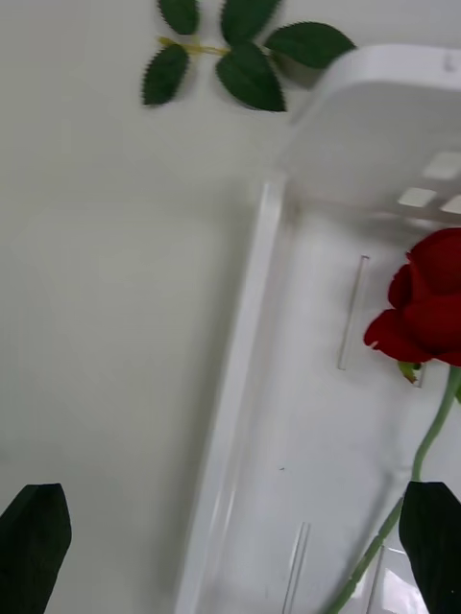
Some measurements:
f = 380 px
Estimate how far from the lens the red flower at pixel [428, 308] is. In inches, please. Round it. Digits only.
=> 7
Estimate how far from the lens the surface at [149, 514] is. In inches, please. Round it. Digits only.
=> 11
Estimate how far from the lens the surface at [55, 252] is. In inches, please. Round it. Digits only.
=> 11
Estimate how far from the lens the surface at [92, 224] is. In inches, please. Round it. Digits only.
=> 11
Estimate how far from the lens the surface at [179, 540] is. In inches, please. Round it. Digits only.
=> 10
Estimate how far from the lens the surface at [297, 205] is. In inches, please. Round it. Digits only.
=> 10
